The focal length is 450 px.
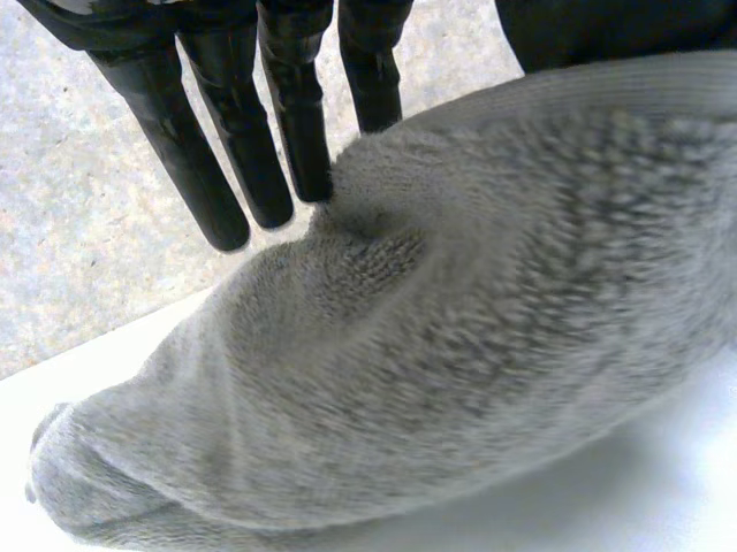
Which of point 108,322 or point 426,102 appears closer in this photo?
point 108,322

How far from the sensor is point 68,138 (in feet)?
1.932

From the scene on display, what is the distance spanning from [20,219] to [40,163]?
77 millimetres

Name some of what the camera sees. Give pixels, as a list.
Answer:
- towel (461, 346)

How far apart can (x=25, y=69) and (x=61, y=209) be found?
17.4 cm

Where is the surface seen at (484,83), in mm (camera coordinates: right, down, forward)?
(215, -370, 846)

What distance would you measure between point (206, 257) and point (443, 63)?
1.741 feet

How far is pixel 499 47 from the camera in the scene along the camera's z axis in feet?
2.771

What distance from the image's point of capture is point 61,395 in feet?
1.599

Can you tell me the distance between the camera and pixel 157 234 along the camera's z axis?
65.6cm

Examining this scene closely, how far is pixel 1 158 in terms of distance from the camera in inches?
22.19

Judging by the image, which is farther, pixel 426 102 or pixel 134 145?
pixel 426 102

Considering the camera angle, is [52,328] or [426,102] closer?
[52,328]

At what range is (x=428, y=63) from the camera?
0.789m

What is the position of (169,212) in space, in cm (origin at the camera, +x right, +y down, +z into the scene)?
(-29.2, -9.9, 65.8)

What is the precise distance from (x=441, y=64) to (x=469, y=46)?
70 mm

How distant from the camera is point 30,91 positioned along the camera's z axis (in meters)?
0.563

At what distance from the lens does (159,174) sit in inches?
25.24
